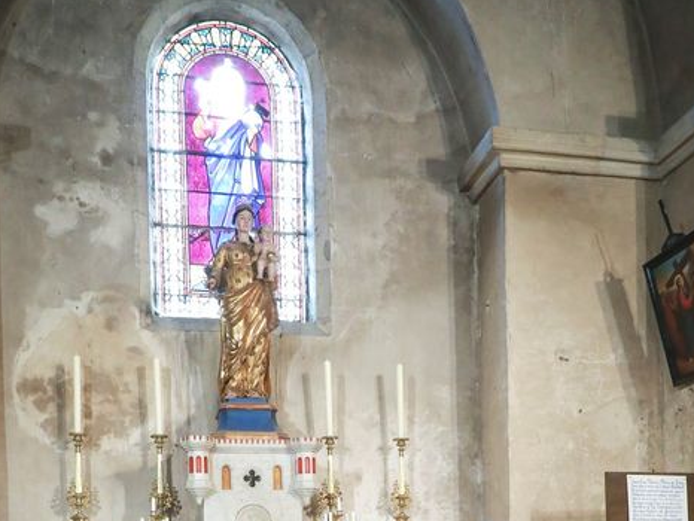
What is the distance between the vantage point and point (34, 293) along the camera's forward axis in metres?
9.04

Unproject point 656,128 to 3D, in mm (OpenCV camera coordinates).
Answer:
(2304, -982, 9808)

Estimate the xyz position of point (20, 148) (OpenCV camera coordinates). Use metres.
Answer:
(-2.30, -0.79, 9.26)

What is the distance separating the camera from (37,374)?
29.2 ft

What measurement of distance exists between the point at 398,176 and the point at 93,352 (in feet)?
8.77

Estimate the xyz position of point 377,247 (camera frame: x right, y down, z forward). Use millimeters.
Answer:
(228, -95, 9844)

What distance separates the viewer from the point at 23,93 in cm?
939

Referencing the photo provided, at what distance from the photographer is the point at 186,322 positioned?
9367 millimetres

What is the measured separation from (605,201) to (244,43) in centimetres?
306

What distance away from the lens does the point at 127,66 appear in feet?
31.9

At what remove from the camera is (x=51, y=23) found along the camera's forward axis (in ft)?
31.5

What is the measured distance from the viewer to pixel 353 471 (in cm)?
939

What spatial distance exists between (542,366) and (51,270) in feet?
11.4

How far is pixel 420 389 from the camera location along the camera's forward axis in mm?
9632

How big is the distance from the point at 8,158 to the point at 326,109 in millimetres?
2410

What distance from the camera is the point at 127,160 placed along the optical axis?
956cm

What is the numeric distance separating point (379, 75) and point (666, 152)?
2286 millimetres

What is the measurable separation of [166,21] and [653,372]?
4.44 m
